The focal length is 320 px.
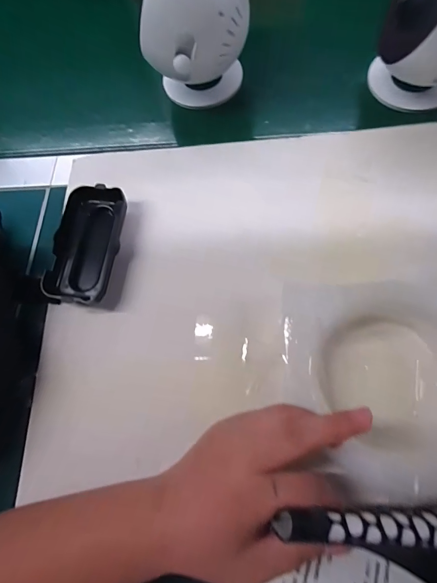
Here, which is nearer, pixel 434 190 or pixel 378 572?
pixel 378 572

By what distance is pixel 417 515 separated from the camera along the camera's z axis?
182 mm

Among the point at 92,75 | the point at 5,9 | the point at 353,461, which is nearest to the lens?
the point at 353,461

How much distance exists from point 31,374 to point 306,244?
271 mm

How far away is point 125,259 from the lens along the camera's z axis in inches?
12.08

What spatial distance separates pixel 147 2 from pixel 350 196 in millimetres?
243

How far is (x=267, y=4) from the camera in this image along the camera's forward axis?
443 millimetres

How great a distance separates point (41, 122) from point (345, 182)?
0.688 meters

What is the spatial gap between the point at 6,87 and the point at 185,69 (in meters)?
0.498

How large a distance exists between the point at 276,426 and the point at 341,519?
53 millimetres

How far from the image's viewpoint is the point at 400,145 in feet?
0.964

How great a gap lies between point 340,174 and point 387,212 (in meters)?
0.060

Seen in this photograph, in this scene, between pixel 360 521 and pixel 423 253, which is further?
pixel 423 253

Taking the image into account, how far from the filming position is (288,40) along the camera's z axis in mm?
476

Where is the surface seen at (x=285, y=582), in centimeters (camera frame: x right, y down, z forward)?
(4.4, 18.5, 21.8)

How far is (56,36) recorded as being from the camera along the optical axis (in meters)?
0.637

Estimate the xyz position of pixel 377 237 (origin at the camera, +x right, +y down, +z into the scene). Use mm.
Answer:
(147, -51, 277)

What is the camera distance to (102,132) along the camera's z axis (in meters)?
0.819

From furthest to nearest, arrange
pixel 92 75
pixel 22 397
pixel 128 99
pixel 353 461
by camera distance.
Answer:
pixel 128 99 > pixel 92 75 > pixel 22 397 > pixel 353 461

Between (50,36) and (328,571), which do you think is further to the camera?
(50,36)

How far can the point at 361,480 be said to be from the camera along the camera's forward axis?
20.2 cm

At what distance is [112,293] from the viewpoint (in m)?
0.300

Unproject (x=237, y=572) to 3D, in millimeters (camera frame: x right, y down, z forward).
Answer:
(11, 146, 181)
